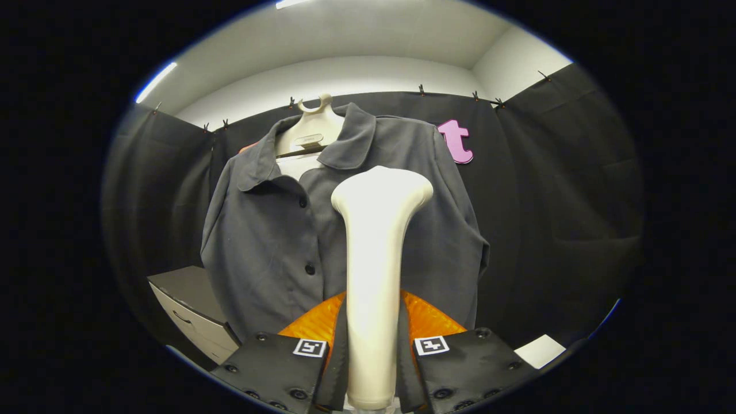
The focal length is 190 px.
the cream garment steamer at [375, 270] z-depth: 11.3 centimeters
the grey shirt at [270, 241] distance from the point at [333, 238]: 9.1 centimeters
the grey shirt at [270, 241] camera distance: 21.5 centimeters
